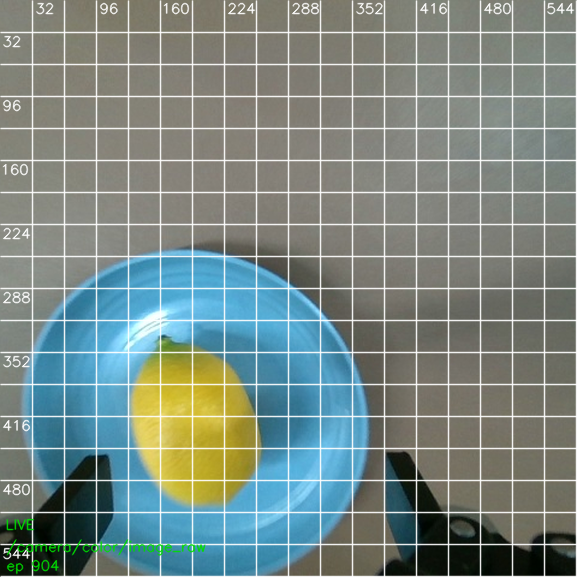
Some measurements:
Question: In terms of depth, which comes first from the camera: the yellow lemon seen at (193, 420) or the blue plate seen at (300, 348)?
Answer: Closer: the yellow lemon

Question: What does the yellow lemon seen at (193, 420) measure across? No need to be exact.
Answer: Around 7 centimeters across.

